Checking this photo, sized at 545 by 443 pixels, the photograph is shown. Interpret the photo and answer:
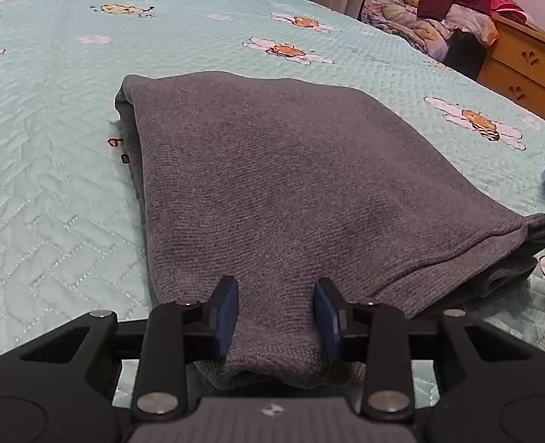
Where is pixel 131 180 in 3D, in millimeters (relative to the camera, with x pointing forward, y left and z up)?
(230, 86, 24)

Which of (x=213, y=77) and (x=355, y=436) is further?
(x=213, y=77)

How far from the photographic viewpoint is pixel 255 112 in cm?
23.4

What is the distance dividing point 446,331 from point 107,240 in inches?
6.30

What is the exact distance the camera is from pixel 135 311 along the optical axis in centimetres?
15.8

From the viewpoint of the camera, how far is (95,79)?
1.135 ft

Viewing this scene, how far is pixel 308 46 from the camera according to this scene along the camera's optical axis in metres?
0.66

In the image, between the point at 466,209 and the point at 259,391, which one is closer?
the point at 259,391

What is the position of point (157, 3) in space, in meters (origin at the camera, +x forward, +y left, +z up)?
(0.746, 0.255, 0.475)

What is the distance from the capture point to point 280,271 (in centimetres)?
16.8

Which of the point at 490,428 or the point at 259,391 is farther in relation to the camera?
the point at 259,391

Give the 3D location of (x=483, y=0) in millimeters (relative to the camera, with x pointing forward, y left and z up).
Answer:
(1312, -907, 927)

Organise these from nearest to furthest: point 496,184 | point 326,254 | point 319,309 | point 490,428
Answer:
point 490,428, point 319,309, point 326,254, point 496,184

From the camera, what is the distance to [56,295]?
151mm

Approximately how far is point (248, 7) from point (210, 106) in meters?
0.84

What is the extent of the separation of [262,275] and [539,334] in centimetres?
17.8

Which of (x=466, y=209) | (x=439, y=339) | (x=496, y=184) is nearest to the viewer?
(x=439, y=339)

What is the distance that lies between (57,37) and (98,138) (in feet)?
1.04

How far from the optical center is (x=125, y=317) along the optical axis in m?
0.15

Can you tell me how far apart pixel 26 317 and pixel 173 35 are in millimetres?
523

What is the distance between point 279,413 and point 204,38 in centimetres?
59.7

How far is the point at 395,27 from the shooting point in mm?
1533

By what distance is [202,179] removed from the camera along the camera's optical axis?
19.3cm
